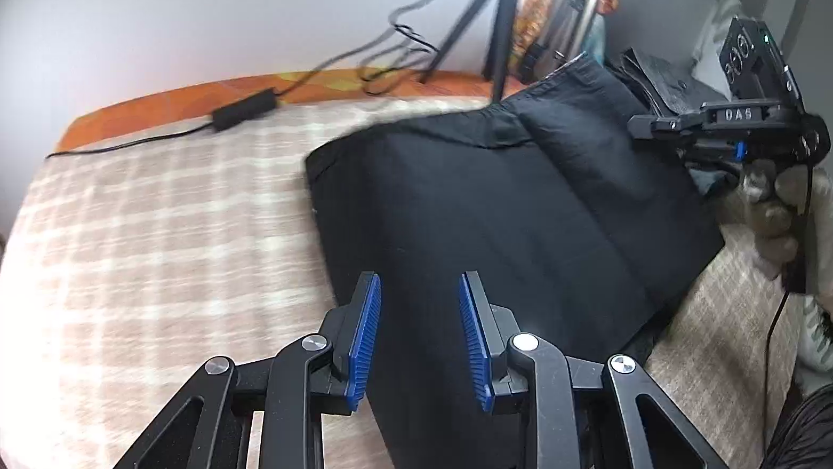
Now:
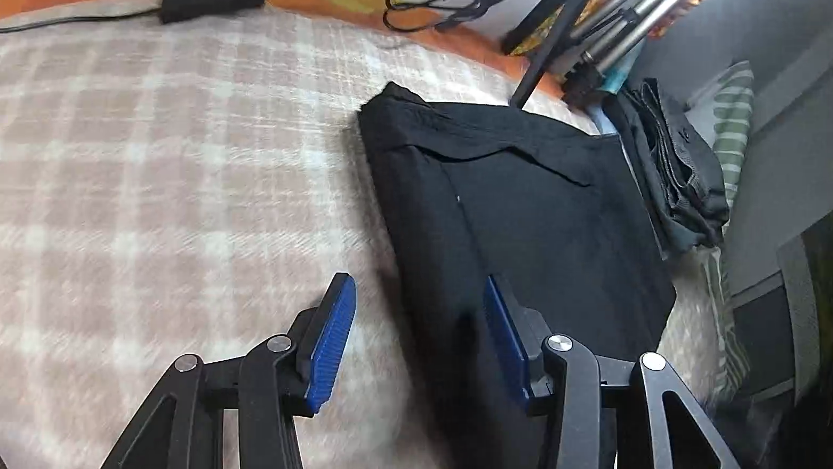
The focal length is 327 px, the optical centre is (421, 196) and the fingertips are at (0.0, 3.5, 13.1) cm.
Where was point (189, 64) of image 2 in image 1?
[240, 152]
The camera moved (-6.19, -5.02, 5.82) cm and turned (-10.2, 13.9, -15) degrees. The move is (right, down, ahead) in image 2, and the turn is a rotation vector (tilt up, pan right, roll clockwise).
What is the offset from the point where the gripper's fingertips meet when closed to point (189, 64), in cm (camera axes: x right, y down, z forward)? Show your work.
Match in image 1: (240, 152)
Lens distortion: too large to triangulate
Depth by eye ≈ 12.8 cm
Right of the camera ≈ -12.1 cm
Down from the camera ≈ -6.9 cm
From the fingertips = (right, down, depth) − fingertips = (-12.1, -6.9, 12.8) − (0.0, 3.5, 13.1) = (-12.1, -10.4, -0.3) cm
Between the fingers? no
